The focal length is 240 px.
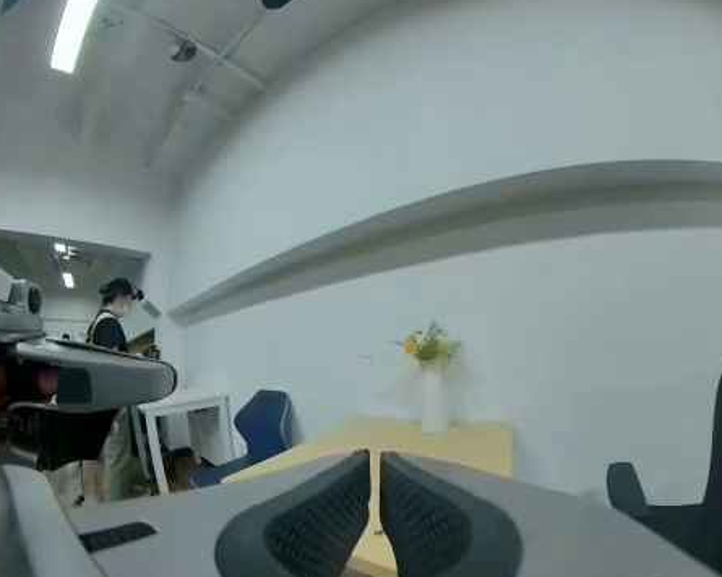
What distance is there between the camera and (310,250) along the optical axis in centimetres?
124.9

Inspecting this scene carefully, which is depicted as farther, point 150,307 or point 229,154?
point 150,307

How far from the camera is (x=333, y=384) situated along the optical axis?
1.135 metres

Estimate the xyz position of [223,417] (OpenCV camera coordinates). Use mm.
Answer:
(-1101, 974, 1614)

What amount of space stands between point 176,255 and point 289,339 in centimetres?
207.3

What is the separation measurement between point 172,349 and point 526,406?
3228 millimetres

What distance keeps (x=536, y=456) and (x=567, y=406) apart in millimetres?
210

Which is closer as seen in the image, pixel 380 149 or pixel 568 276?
pixel 568 276

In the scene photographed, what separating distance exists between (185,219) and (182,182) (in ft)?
3.126

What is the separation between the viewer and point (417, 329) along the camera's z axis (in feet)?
3.141

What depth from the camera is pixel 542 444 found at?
0.607 m

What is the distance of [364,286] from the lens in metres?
1.144

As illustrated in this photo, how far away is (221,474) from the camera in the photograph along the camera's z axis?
104.0 centimetres

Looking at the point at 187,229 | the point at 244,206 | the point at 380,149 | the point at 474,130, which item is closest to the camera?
the point at 474,130

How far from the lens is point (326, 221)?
1095mm

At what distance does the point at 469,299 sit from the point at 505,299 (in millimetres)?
131

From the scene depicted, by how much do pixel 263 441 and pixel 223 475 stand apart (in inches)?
12.24

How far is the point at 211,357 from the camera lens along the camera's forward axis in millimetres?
1912

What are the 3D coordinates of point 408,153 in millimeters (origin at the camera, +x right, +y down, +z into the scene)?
(181, -546, 928)

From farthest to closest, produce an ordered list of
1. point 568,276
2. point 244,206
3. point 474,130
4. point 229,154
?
point 229,154 → point 244,206 → point 474,130 → point 568,276

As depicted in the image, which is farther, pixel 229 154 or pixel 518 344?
pixel 229 154

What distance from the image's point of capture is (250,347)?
157.9 cm

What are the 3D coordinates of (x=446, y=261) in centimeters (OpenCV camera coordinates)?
(34.0, -11.2, 94.7)
